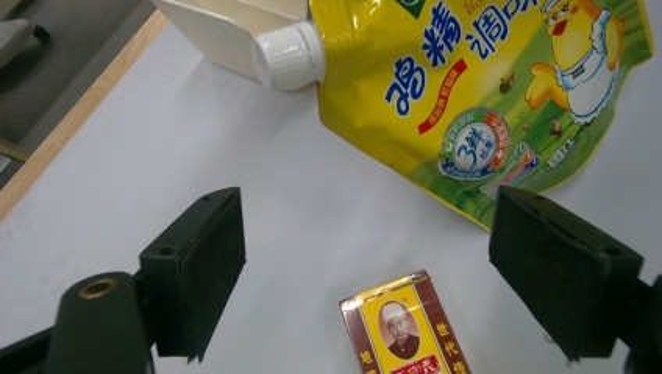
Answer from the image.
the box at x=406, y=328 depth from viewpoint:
199 millimetres
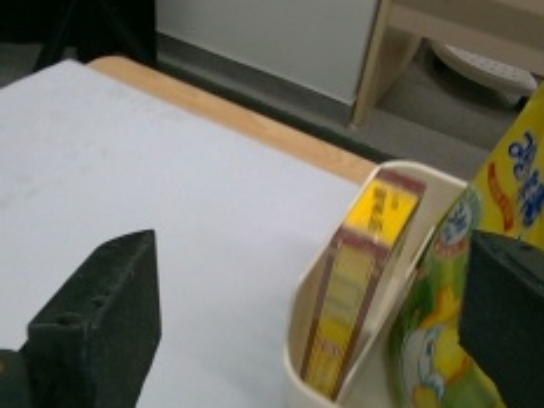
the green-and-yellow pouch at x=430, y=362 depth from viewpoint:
229 millimetres
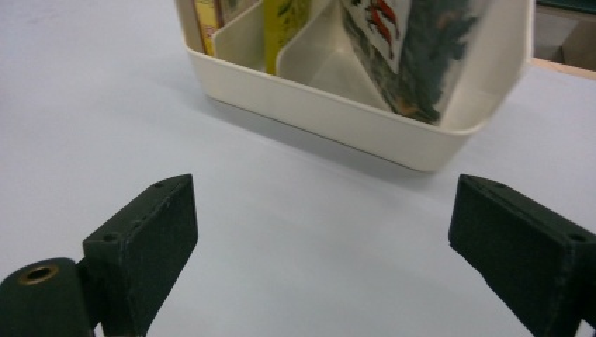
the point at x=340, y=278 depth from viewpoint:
174 millimetres
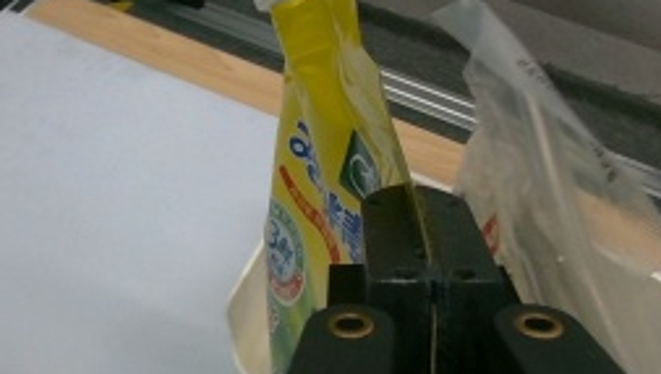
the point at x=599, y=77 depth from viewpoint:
1414 millimetres
